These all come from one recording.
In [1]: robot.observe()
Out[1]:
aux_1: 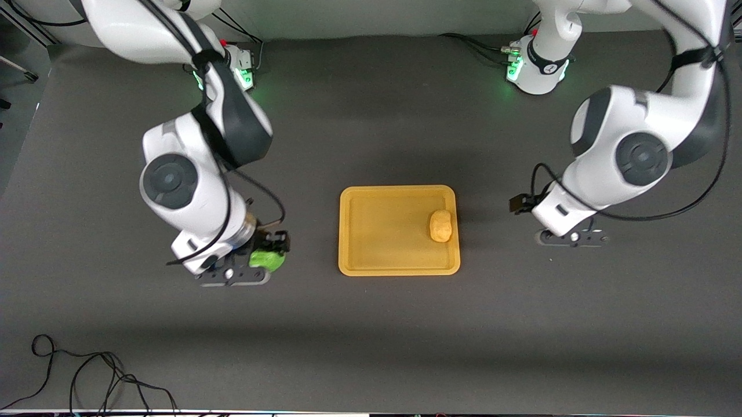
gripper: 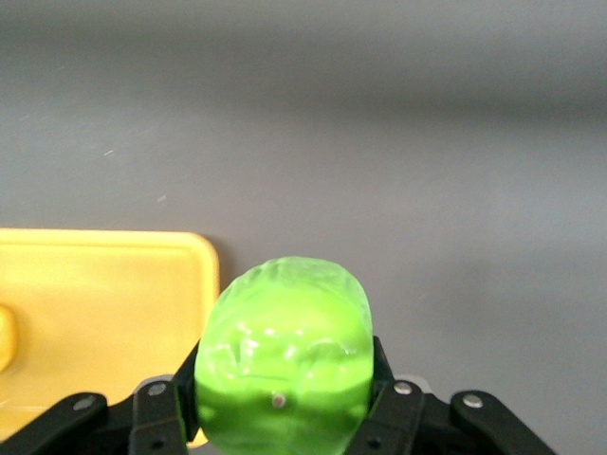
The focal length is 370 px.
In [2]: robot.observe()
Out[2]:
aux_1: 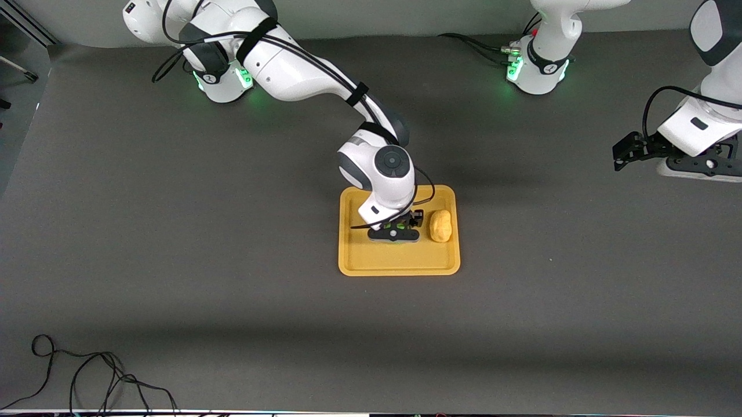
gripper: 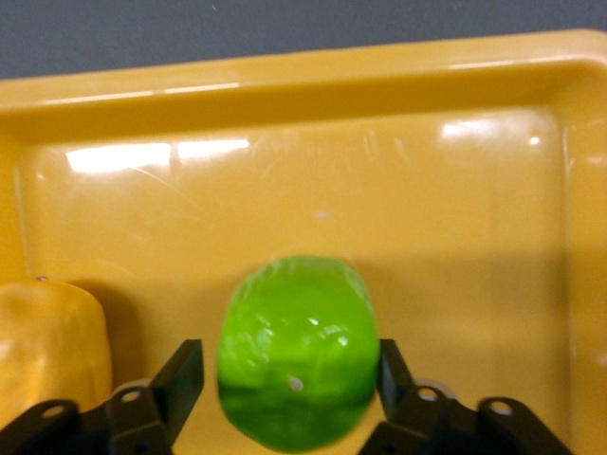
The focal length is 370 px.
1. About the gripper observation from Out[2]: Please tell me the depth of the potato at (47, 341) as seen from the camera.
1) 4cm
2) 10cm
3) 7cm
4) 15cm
4) 15cm
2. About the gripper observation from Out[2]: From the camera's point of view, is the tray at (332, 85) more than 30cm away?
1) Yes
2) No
2) No
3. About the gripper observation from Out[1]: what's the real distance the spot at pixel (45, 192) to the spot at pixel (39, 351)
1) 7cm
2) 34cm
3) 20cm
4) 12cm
3) 20cm
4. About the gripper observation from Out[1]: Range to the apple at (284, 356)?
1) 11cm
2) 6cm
1) 11cm
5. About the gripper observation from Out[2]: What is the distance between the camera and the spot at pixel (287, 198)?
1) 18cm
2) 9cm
1) 18cm
